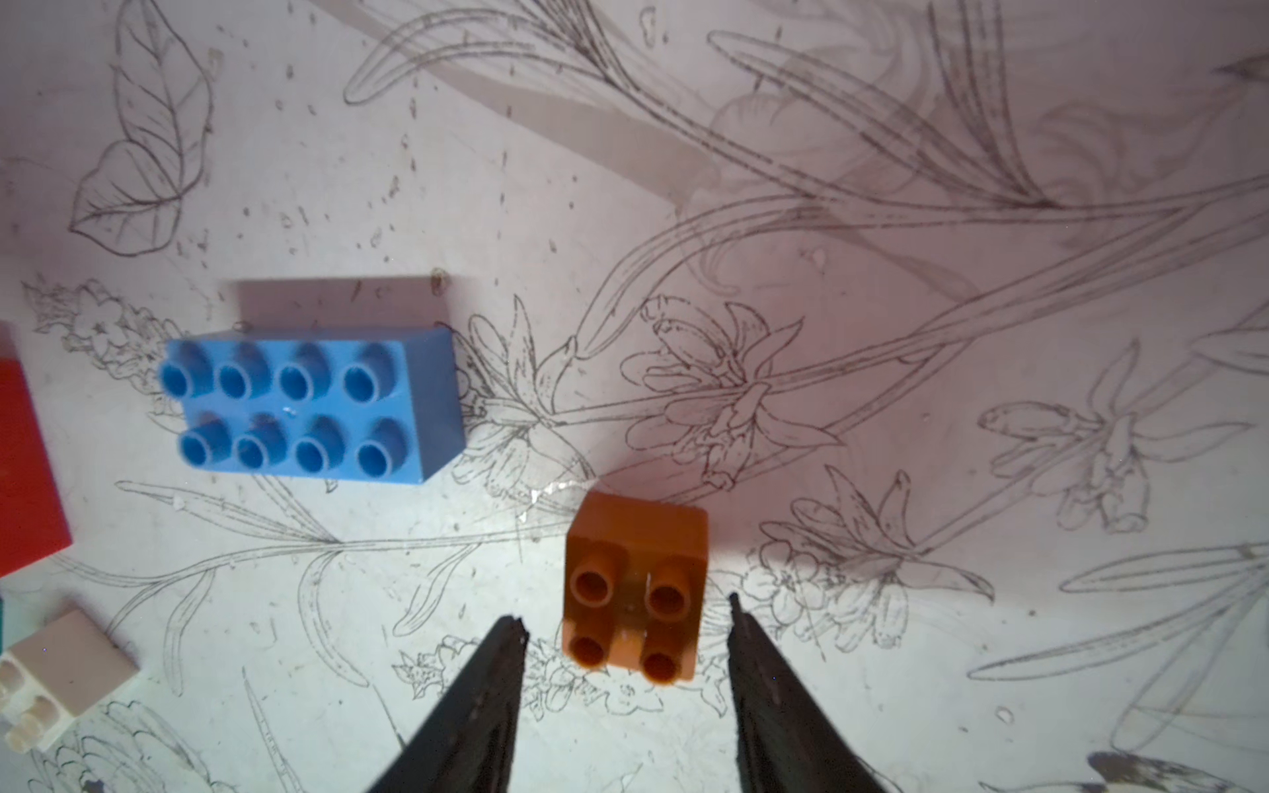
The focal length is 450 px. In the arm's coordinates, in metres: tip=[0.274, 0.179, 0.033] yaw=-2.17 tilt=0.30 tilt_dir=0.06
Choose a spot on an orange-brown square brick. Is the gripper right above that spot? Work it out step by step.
Orange-brown square brick: pixel (635, 591)
Spot straight below the gripper: (630, 625)
Offset right in the picture ~ 0.001 m
Offset up in the picture ~ 0.008 m
Picture right, in the arm's axes = (cos(yaw), sin(yaw)) = (cos(-2.17), sin(-2.17)) = (-0.564, -0.826)
Picture up, in the arm's axes = (-sin(yaw), cos(yaw)) = (0.826, -0.564)
Move = offset right * picture right + offset up * picture up = 0.001 * (-0.564, -0.826) + 0.008 * (0.826, -0.564) = (0.006, -0.005) m
New position = tip + move = (0.274, 0.179) + (0.006, -0.005) = (0.280, 0.174) m
Length of the move = sqrt(0.006**2 + (-0.005)**2) = 0.008 m
Lined up (within 0.02 m)? 0.008 < 0.02, so yes
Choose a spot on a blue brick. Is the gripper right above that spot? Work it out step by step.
Blue brick: pixel (309, 406)
Spot straight below the gripper: (630, 625)
Offset right in the picture ~ -0.075 m
Offset up in the picture ~ 0.044 m
Picture right, in the arm's axes = (cos(yaw), sin(yaw)) = (cos(-2.17), sin(-2.17)) = (-0.564, -0.826)
Picture up, in the arm's axes = (-sin(yaw), cos(yaw)) = (0.826, -0.564)
Move = offset right * picture right + offset up * picture up = -0.075 * (-0.564, -0.826) + 0.044 * (0.826, -0.564) = (0.079, 0.037) m
New position = tip + move = (0.274, 0.179) + (0.079, 0.037) = (0.353, 0.216) m
Length of the move = sqrt(0.079**2 + 0.037**2) = 0.087 m
Lined up (within 0.02 m)? 0.087 >= 0.02, so no
